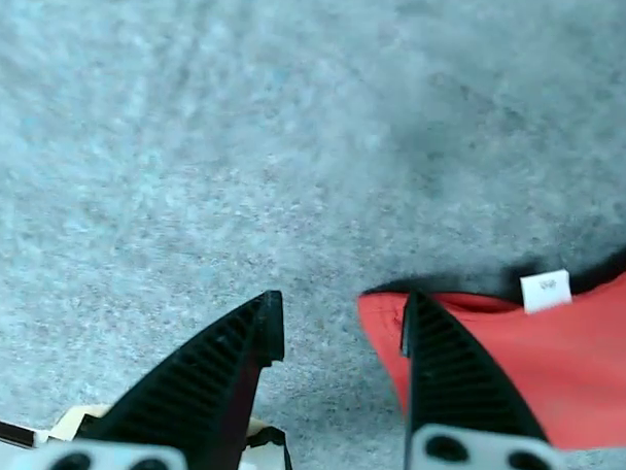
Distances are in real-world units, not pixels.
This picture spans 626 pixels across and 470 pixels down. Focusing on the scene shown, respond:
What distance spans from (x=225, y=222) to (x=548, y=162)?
11.9 cm

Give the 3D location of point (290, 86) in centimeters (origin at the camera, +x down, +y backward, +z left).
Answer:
(-4.8, -15.0, 0.7)

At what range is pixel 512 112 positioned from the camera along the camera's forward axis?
15.3cm

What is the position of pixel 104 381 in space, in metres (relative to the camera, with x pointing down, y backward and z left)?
(0.078, -0.250, 0.112)

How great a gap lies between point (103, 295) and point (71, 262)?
21 millimetres

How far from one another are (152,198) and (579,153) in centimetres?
15.3

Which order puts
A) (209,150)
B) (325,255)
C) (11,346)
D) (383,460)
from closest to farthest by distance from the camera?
(209,150)
(325,255)
(11,346)
(383,460)

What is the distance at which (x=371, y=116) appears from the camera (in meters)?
0.156

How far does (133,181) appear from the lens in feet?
0.570

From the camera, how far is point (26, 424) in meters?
0.282

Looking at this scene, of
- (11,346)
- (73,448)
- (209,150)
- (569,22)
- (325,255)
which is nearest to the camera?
(73,448)

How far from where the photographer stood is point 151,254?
0.195 metres

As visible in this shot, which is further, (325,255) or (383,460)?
(383,460)

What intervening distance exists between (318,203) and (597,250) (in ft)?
0.365

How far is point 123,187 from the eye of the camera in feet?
0.575

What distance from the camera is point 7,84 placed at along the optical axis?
152 mm

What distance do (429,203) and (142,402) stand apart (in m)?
0.124

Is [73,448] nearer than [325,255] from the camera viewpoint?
Yes

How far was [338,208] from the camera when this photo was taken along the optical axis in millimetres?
178

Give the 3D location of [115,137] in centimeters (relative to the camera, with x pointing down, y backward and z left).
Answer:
(-3.4, -16.3, 6.9)

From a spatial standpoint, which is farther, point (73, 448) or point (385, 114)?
point (385, 114)

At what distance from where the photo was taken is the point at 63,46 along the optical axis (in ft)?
0.473
